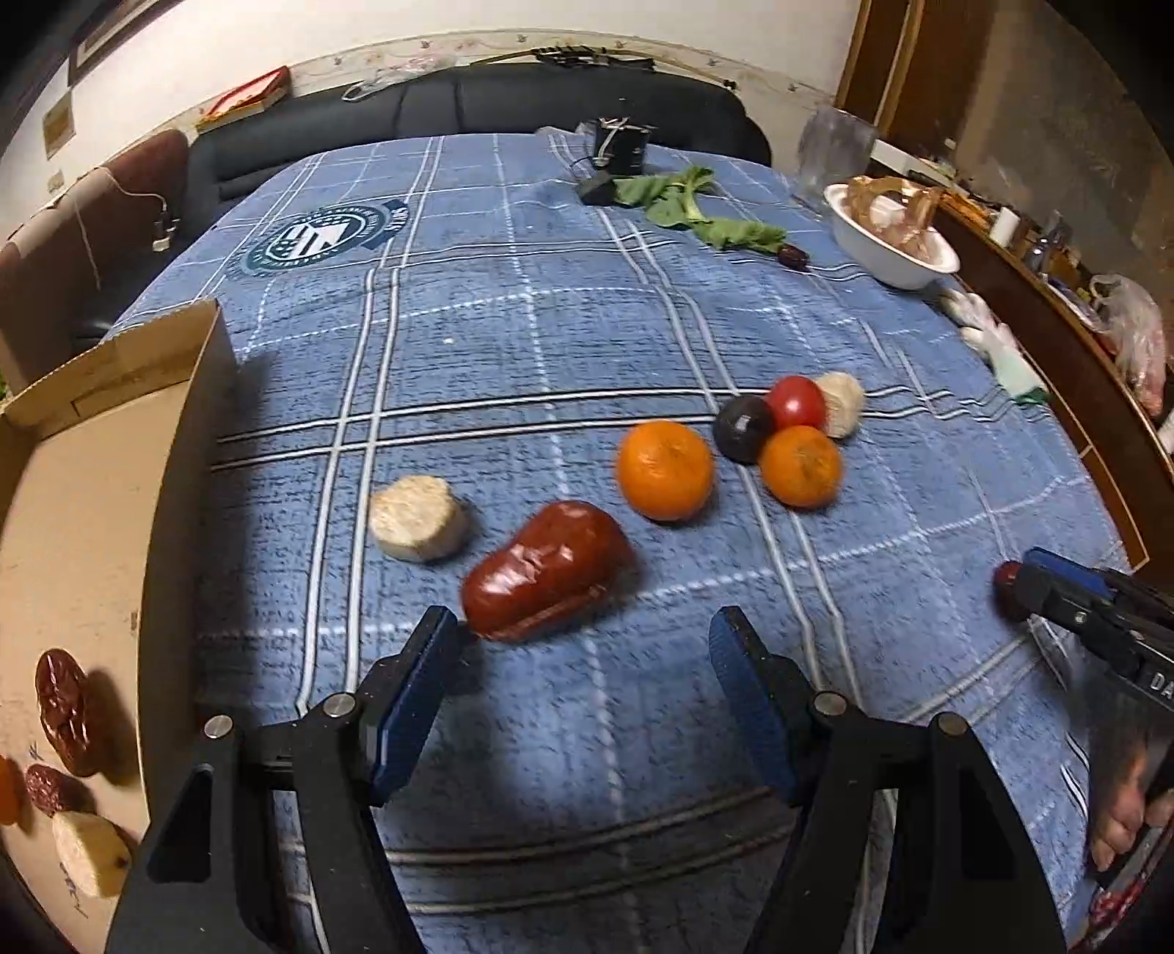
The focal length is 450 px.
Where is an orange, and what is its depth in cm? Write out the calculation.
Position in the image: (662, 461)
Endpoints: (664, 420), (664, 521)
Size in pixels = 521 - 420 = 101 px
True size ~ 3.2 cm
Depth = focal length * true size / size in pixels = 450 * 3.2 / 101 = 14.3 cm
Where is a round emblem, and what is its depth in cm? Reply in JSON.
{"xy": [323, 233], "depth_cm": 26.7}
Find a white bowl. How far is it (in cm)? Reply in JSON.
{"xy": [886, 263], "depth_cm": 29.4}
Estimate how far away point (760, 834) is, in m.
0.094
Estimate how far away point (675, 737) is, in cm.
11.2
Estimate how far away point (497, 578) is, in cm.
11.2
